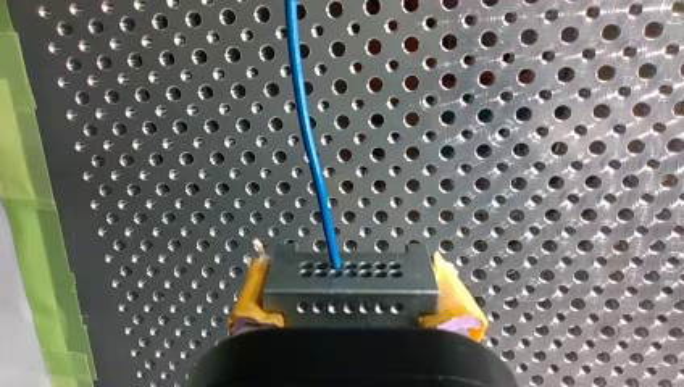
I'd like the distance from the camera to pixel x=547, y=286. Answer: 305 mm
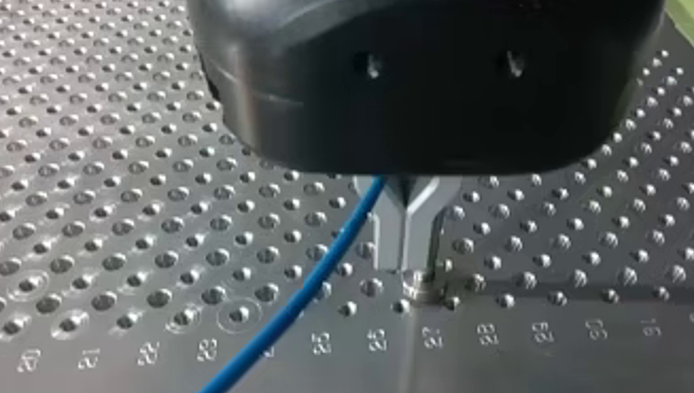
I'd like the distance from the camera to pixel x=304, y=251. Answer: 261 mm
